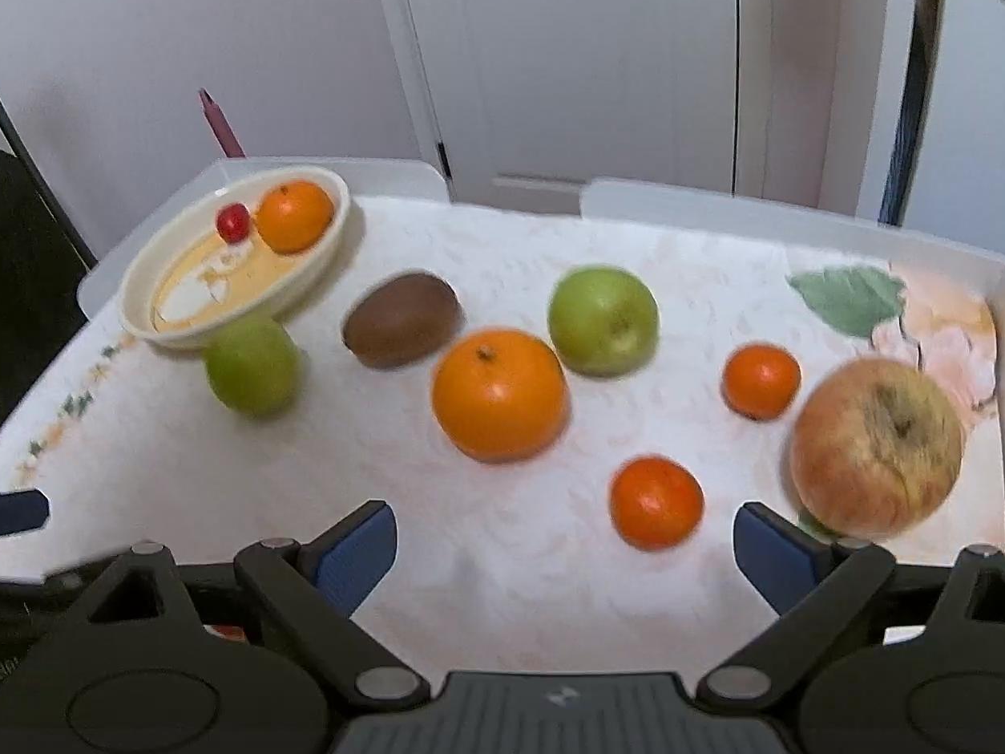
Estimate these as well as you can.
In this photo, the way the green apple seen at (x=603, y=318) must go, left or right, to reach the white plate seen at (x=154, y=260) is left.
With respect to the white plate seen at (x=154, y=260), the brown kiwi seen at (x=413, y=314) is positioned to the right in the frame.
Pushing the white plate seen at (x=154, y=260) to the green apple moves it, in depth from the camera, closer
